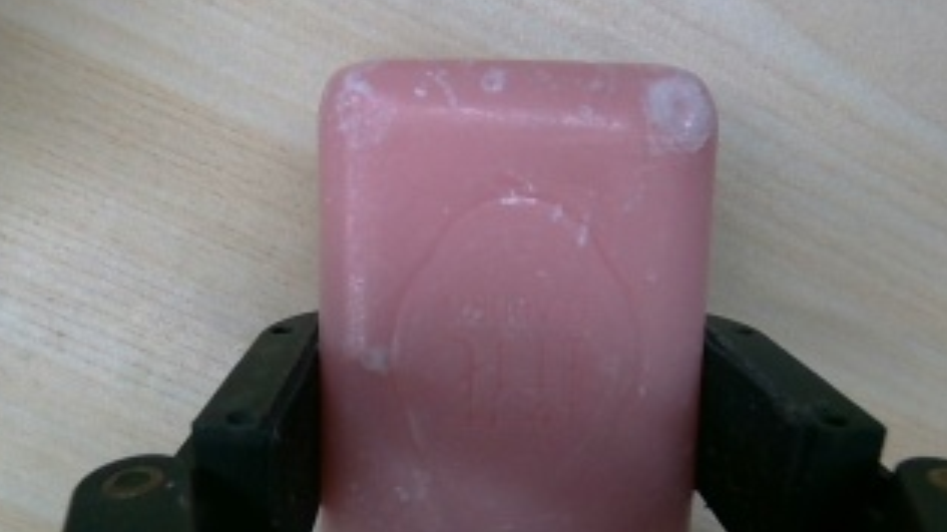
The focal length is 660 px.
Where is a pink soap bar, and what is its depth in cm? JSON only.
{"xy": [515, 175], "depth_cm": 7.2}
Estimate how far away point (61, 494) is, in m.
0.121
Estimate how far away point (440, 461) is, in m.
0.078
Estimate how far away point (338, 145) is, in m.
0.074
